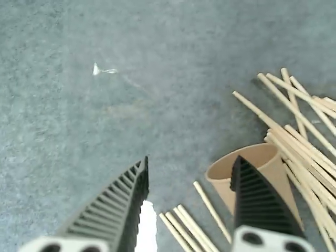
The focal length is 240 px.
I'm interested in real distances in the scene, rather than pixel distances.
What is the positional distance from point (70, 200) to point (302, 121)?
0.918 feet

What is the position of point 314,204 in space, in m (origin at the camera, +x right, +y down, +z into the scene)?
(0.162, 0.085, 0.261)

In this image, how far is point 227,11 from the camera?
277 mm

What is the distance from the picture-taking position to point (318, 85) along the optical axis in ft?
0.872

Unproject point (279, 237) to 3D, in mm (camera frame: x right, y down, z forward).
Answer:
(34, 34, 73)

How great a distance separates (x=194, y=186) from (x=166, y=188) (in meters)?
0.032

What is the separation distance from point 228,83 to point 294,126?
0.088 meters

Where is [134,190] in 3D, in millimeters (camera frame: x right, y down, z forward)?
(-14, 27, 102)

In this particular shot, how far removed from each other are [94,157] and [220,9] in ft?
0.748

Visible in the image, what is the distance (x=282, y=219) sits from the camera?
8.3 cm

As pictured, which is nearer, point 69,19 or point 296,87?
point 296,87

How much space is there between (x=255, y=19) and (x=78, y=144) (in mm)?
254

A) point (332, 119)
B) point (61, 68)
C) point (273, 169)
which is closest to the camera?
point (273, 169)

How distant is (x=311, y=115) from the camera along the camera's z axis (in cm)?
26.4

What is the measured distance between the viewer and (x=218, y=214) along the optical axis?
10.61 inches

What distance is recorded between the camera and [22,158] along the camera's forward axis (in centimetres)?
28.7

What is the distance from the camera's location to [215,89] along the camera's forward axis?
27.4cm

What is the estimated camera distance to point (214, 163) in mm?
268

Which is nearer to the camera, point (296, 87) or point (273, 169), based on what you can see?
point (273, 169)

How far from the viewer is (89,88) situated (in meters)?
0.285

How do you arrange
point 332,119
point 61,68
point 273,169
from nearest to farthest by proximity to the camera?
point 273,169 → point 332,119 → point 61,68

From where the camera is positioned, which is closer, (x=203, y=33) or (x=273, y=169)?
(x=273, y=169)

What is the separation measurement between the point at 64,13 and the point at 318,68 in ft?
1.002
